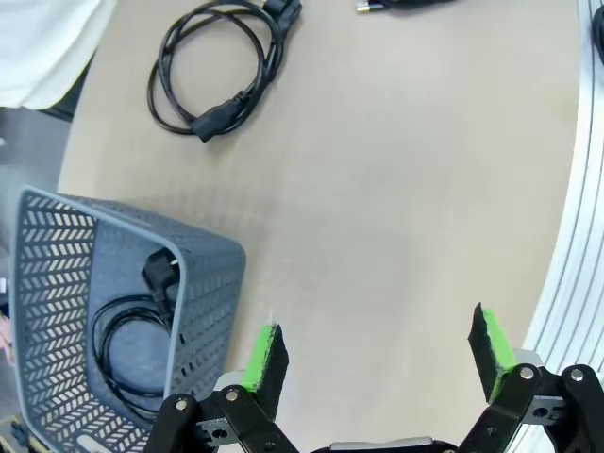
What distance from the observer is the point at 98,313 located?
0.367m

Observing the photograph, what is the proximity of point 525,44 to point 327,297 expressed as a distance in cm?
32.9

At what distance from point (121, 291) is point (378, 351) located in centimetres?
29.7

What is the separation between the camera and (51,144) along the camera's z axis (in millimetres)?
1557

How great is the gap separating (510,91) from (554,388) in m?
0.293

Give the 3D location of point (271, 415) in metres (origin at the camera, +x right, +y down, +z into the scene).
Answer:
(-0.011, 0.064, 0.107)

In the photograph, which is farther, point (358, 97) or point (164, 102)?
point (164, 102)

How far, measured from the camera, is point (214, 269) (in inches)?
10.13

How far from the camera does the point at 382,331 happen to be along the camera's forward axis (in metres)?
0.305

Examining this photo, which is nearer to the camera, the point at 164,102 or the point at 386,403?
the point at 386,403

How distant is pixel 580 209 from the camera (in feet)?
1.192

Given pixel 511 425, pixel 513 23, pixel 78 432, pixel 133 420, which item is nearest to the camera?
pixel 511 425

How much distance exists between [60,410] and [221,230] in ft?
1.111

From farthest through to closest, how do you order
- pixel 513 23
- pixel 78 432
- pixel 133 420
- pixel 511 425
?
pixel 133 420 > pixel 78 432 > pixel 513 23 > pixel 511 425

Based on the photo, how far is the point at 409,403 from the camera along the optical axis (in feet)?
0.984

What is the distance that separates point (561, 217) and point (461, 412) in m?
0.216

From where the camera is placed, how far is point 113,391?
358 millimetres

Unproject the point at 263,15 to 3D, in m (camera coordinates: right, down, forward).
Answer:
(-0.039, -0.212, 0.287)

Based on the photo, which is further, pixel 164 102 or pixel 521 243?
pixel 164 102

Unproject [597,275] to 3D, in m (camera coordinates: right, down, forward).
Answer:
(0.433, 0.063, 0.367)

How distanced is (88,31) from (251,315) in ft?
1.467

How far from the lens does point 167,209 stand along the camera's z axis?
35.0 centimetres

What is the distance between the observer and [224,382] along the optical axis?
106 mm
